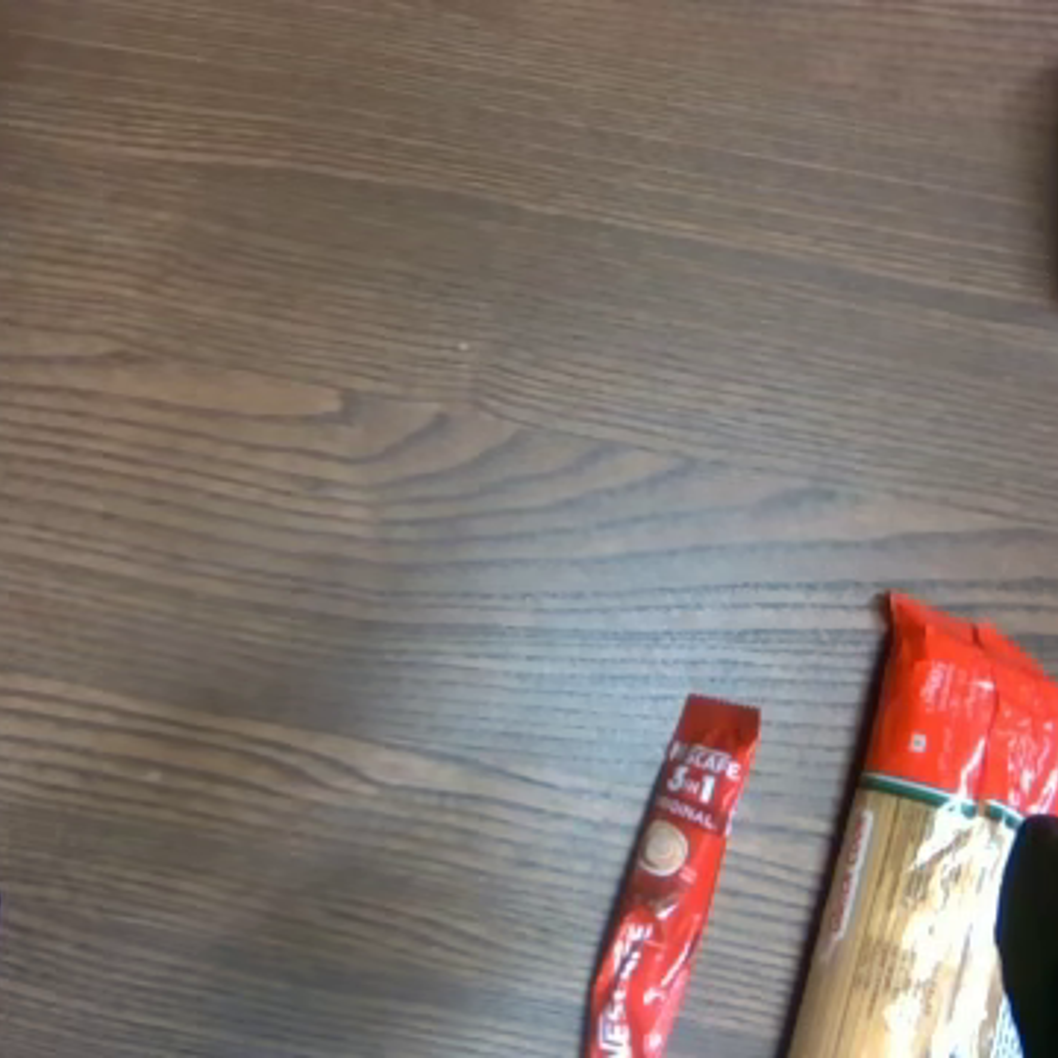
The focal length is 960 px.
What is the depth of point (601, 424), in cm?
35.7
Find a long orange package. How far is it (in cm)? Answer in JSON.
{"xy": [639, 985], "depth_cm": 30.5}
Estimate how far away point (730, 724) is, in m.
0.319
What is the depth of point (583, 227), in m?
0.375
